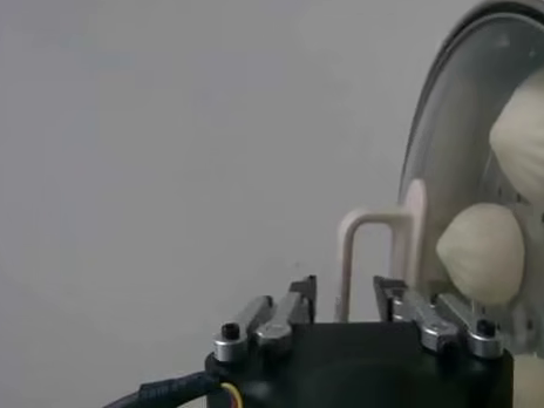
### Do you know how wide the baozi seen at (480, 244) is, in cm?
I'd say 5.9 cm.

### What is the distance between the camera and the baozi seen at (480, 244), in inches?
Maybe 10.9 in.

